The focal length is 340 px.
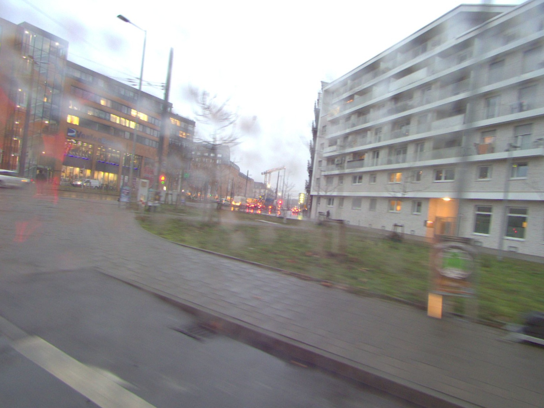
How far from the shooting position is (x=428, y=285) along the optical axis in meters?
7.35

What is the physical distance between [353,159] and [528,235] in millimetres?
24752

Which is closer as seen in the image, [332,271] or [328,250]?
[332,271]

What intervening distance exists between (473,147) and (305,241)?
925cm

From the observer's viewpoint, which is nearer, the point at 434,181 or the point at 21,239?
the point at 21,239

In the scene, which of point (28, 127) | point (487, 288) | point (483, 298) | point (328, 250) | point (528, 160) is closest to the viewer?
point (483, 298)

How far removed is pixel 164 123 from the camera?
749 inches

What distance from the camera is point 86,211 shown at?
1520cm

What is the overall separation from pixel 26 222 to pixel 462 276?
11131mm

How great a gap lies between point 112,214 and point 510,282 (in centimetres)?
1521

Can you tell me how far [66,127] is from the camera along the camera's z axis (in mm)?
77991

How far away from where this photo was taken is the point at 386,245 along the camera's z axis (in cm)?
1703

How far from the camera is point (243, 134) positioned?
14.8 metres

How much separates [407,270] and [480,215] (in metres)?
25.2

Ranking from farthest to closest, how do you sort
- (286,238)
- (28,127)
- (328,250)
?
(28,127), (286,238), (328,250)

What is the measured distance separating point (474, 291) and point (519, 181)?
81.1 feet

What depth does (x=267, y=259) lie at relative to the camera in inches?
319

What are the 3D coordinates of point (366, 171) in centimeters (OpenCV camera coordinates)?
(1193, -393, 4197)

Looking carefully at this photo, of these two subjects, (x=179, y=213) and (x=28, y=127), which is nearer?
(x=179, y=213)

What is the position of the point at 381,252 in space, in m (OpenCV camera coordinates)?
(4.28, 1.83, 12.96)

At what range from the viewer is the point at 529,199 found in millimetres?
23498

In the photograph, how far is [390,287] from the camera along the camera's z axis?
6.68 meters

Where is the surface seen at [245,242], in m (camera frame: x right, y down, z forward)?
(-0.89, 1.26, 11.39)
